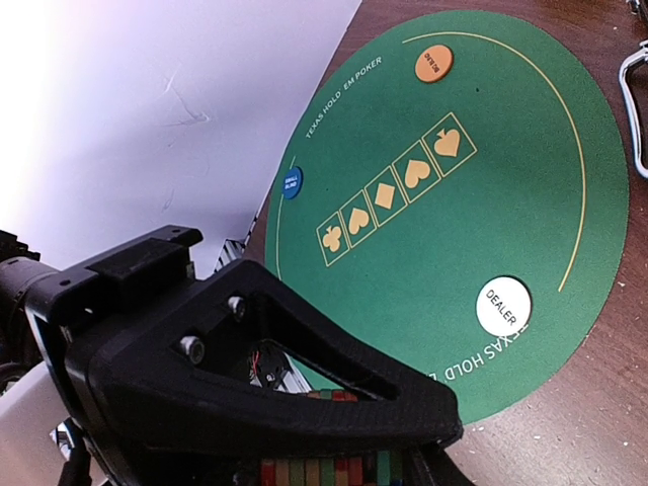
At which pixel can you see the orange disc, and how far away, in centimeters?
column 434, row 63, 33 centimetres

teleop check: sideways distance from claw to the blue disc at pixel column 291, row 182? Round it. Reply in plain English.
6 centimetres to the left or so.

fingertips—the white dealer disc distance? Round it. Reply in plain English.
About 21 centimetres from the white dealer disc.

